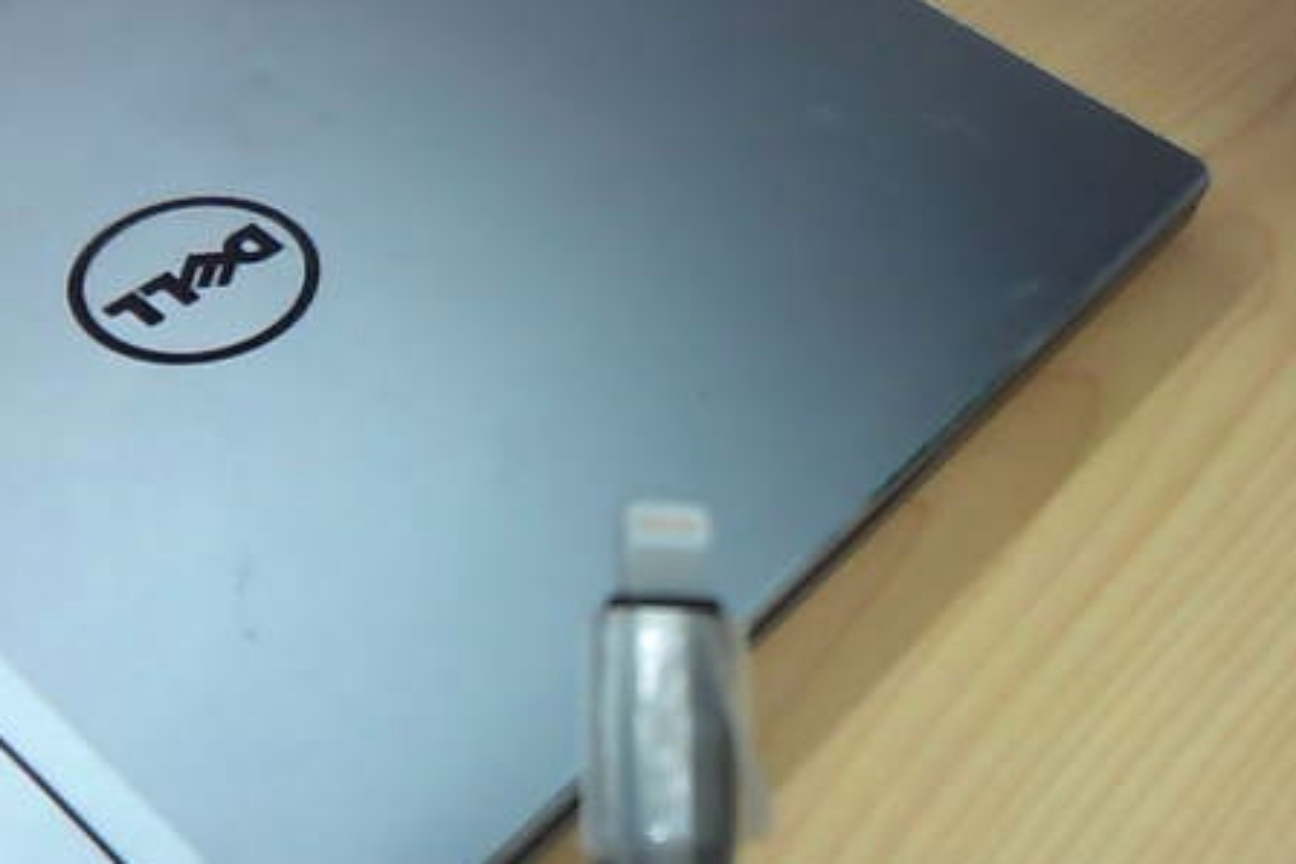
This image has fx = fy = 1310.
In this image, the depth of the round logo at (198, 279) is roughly 8.9 in.
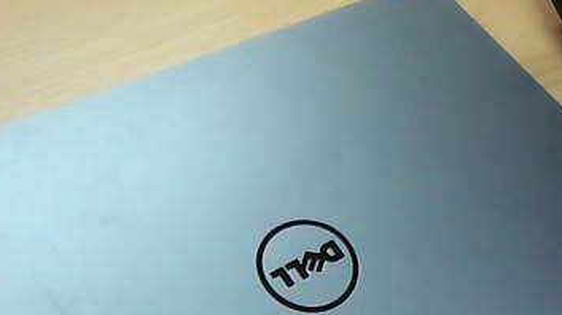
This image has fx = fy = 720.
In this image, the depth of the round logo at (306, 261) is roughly 11.0 in.
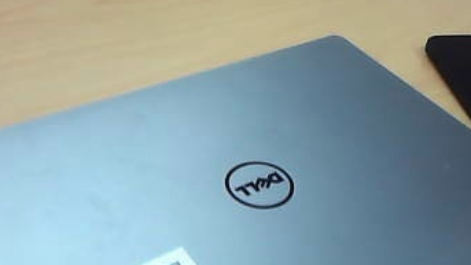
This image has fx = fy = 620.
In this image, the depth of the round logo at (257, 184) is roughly 14.1 in.
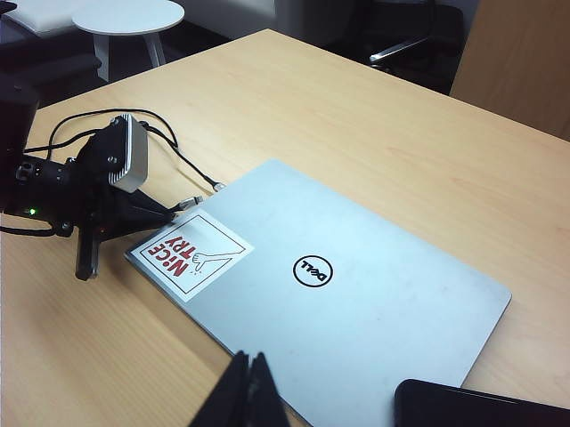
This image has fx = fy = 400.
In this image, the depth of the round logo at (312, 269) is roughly 16.1 in.
